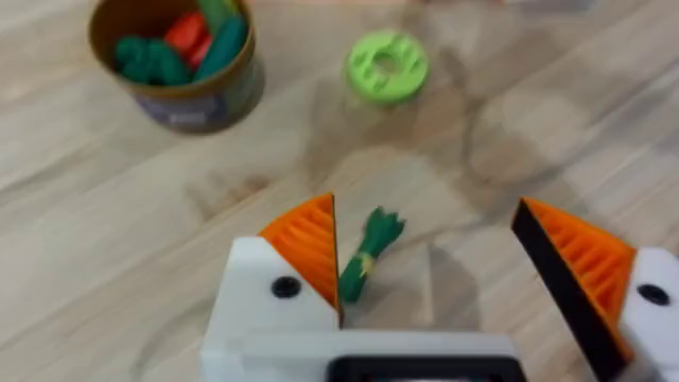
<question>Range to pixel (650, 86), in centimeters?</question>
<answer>The range from the camera to pixel (650, 86) is 46.4 cm.</answer>
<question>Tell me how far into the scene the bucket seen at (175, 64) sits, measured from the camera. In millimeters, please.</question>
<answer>The bucket seen at (175, 64) is at a depth of 347 mm.</answer>
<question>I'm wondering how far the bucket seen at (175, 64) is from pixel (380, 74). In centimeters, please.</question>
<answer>A straight line from pixel (380, 74) to the bucket seen at (175, 64) would be 20.6 cm long.</answer>
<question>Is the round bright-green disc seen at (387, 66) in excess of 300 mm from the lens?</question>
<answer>Yes.</answer>
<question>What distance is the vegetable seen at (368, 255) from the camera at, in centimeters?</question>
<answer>The vegetable seen at (368, 255) has a depth from the camera of 35.5 cm.</answer>
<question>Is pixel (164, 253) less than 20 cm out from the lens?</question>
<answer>No.</answer>
